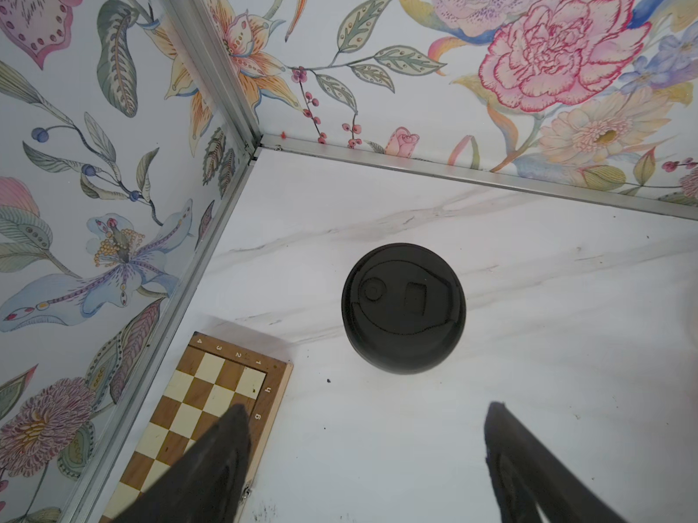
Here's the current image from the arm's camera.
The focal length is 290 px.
Of the black-lidded red cup at pixel (404, 308) and the point at (423, 405), the lower depth value goes to the black-lidded red cup at pixel (404, 308).
Seen from the camera, the point at (449, 53) lies at a depth of 34.4 cm.
The camera sees the point at (250, 302) at a depth of 39.8 cm.
The depth offset of the point at (191, 249) relative to the point at (125, 40) is 14.2 cm.
The z-distance from the camera to the point at (92, 330) is 37.6 cm.
distance from the point at (160, 166) to the point at (449, 53) is roughly 40.2 cm
As far as I can tell, the point at (160, 166) is 41.5 cm from the camera.
As the crow flies, the point at (250, 302) to the black-lidded red cup at pixel (404, 308) is 26.3 cm.
